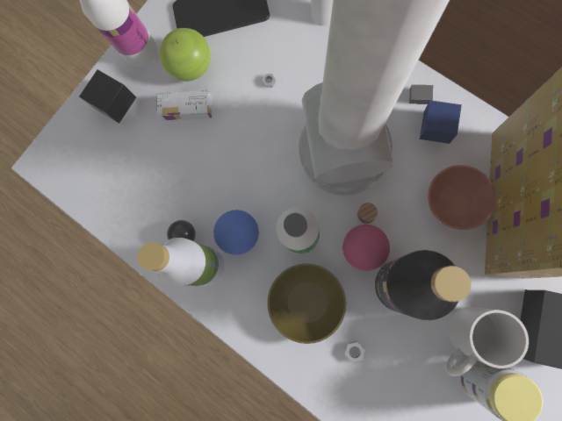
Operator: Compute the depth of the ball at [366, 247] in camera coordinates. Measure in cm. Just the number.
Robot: 65.5
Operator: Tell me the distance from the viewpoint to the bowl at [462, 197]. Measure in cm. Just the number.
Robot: 71.5
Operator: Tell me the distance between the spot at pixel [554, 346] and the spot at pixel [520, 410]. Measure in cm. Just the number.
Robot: 11.8
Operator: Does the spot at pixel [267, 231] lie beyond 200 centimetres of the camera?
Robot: no
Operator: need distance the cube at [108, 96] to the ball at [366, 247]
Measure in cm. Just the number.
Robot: 45.5
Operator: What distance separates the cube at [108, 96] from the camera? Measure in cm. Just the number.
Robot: 74.5
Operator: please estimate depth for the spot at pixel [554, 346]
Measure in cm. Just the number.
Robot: 61.5
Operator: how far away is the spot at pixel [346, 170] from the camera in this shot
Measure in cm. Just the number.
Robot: 62.6
